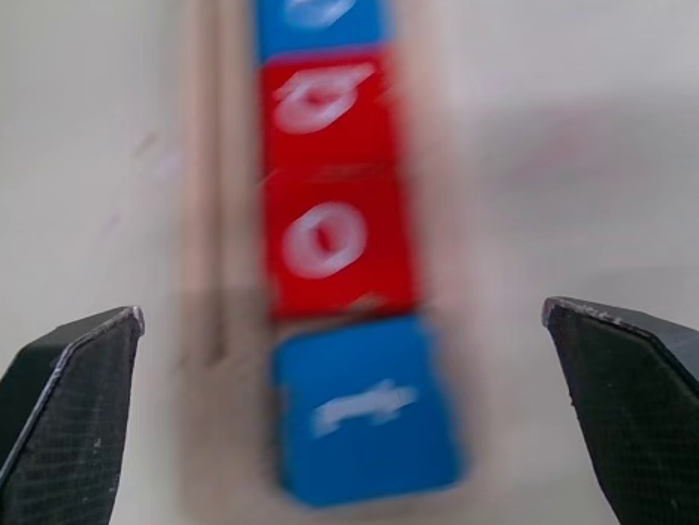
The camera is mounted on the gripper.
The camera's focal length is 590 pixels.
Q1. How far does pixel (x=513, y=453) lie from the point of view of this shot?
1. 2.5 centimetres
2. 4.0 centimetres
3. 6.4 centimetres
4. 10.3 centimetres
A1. 4

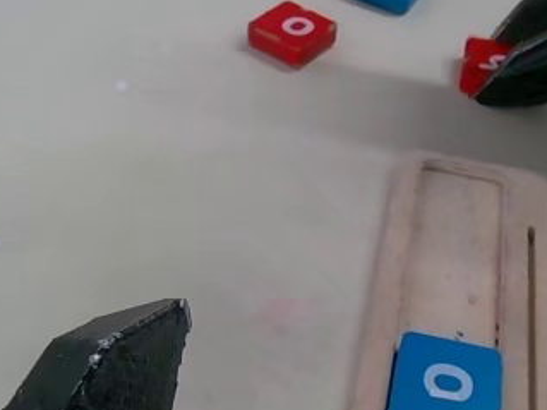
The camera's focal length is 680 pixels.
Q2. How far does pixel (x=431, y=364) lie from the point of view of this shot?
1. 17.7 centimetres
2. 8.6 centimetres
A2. 1

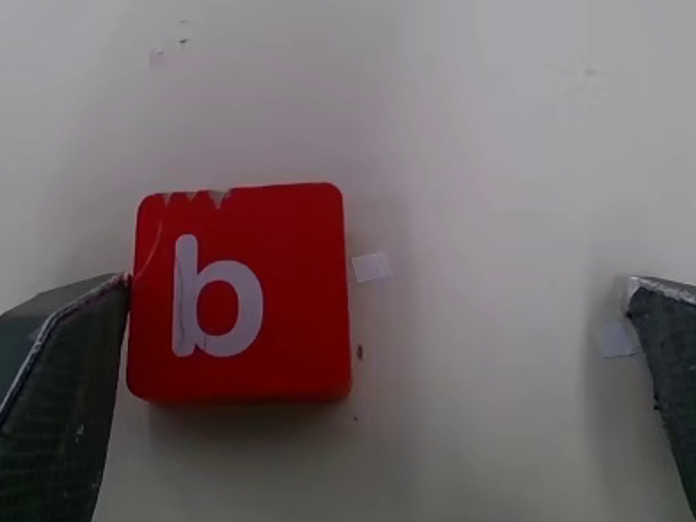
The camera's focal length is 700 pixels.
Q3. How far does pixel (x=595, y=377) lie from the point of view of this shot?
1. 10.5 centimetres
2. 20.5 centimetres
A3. 1

